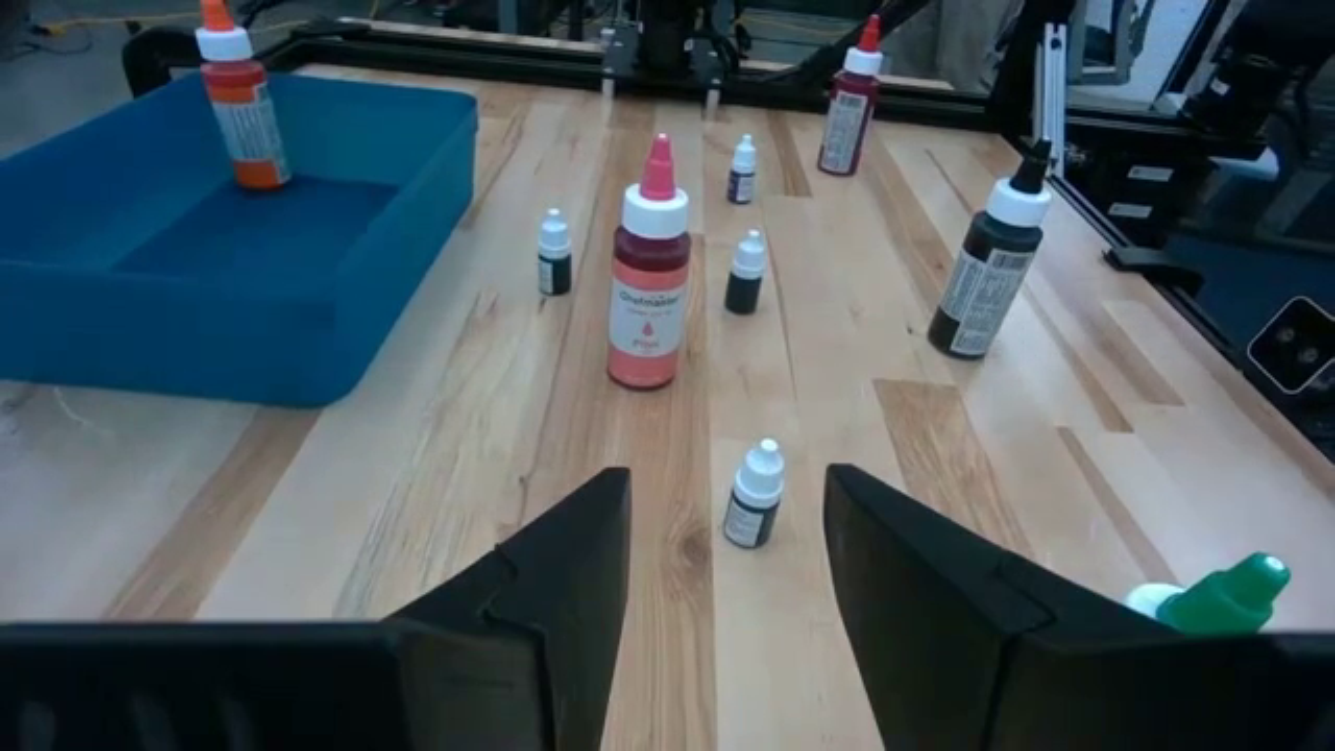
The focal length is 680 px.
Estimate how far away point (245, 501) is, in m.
0.264
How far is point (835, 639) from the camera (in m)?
0.244
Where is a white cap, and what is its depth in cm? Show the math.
Location: (758, 487)
Edges: (759, 441), (759, 507)
Size in pixels = 507 - 441 = 66 px
True size ≈ 2.5 cm
Distance = focal length * true size / size in pixels = 680 * 2.5 / 66 = 25.8 cm
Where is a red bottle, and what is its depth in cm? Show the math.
Location: (651, 257)
Edges: (643, 389), (658, 137)
Size in pixels = sqrt((658 - 643)^2 + (389 - 137)^2) = 252 px
True size ≈ 11.8 cm
Distance = focal length * true size / size in pixels = 680 * 11.8 / 252 = 31.8 cm
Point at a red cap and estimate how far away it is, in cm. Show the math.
Location: (660, 180)
Edges: (658, 136), (658, 199)
Size in pixels = 199 - 136 = 63 px
True size ≈ 2.6 cm
Distance = focal length * true size / size in pixels = 680 * 2.6 / 63 = 28.1 cm
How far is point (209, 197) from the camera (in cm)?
44.4
